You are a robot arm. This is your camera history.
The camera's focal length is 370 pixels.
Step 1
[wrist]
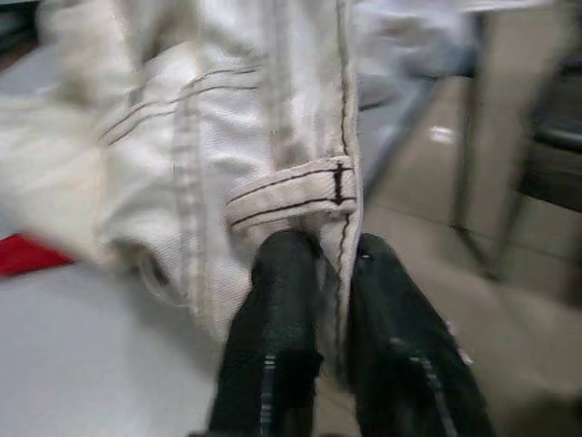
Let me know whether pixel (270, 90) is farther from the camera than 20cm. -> no
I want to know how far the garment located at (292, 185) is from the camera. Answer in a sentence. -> From the viewpoint of this photo, the garment located at (292, 185) is 8.8cm away.
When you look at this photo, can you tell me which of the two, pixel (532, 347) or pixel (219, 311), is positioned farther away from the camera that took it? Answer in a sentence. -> Looking at pixel (532, 347) and pixel (219, 311), the one further back is pixel (532, 347).
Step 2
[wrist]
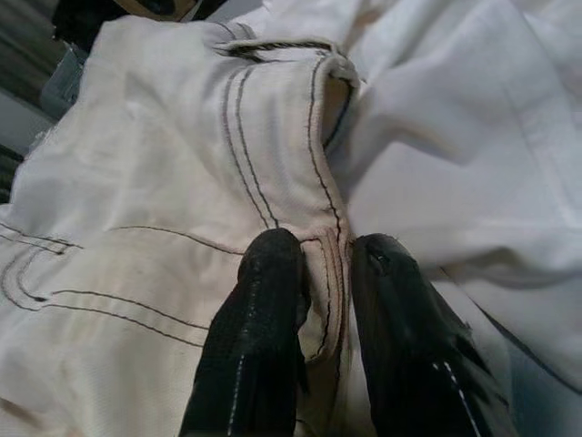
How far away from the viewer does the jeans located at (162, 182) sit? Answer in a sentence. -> Along the camera's viewing axis, the jeans located at (162, 182) are 13.7cm out.
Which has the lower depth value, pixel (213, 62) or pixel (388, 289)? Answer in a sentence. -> The nearer to the camera, of pixel (213, 62) and pixel (388, 289), is pixel (388, 289).
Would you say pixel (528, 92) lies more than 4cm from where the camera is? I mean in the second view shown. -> yes
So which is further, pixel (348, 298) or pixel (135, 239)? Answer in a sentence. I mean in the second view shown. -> Out of pixel (348, 298) and pixel (135, 239), the one further from the camera is pixel (135, 239).
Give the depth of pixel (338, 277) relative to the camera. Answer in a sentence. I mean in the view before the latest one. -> The camera's distance to pixel (338, 277) comes out to 7.6cm.
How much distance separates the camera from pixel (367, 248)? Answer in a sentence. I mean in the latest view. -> Pixel (367, 248) lies at roughly 8.5cm from the camera.
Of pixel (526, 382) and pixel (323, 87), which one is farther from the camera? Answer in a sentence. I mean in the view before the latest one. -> Of pixel (323, 87) and pixel (526, 382), the one sitting further away is pixel (526, 382).
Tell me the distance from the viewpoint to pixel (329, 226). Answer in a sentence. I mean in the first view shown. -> From the lens, pixel (329, 226) is about 8.3cm away.
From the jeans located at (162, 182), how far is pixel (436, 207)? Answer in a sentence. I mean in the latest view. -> The estimated distance from pixel (436, 207) to the jeans located at (162, 182) is 9.6cm.
